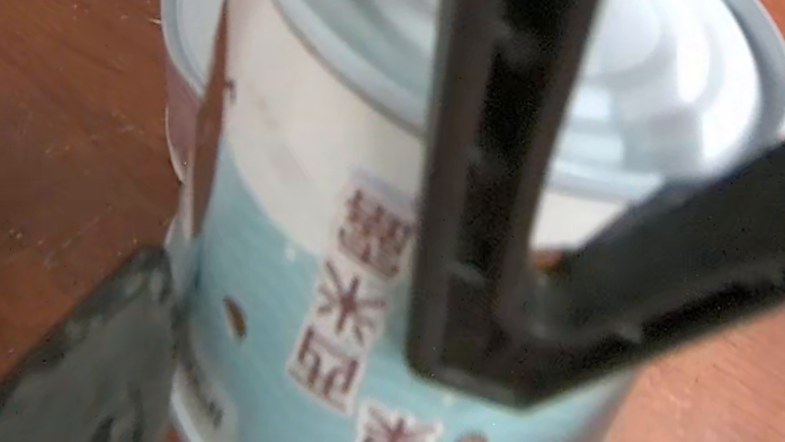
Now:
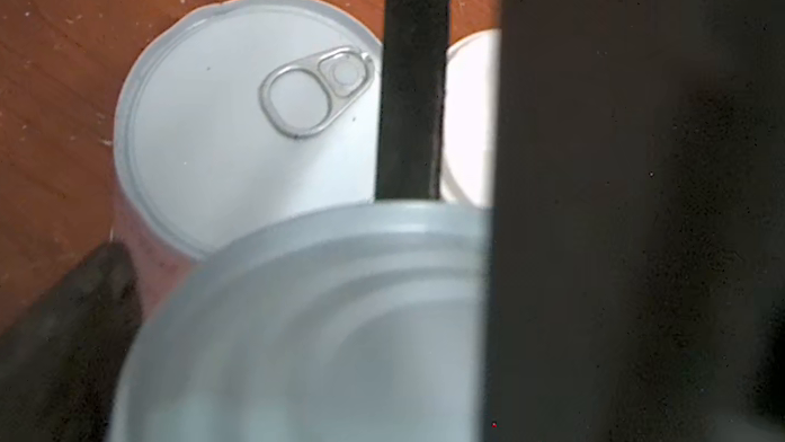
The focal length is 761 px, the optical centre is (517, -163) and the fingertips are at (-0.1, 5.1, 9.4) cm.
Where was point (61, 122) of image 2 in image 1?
[111, 1]
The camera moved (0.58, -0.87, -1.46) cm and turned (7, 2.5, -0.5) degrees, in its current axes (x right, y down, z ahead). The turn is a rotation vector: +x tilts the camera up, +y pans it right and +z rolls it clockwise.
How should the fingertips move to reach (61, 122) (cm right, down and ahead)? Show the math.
Same point in image 1: (111, 1)
Lens distortion: small, but non-square pixels can throw off triangulation
Estimated depth ≈ 24.2 cm
Right of the camera ≈ -14.5 cm
Down from the camera ≈ 8.4 cm
Offset = (right, down, depth) - fingertips = (-14.5, 8.4, 24.2) - (-0.1, 5.1, 9.4) = (-14.4, 3.3, 14.8) cm
Would closing now pinch that exact spot? no
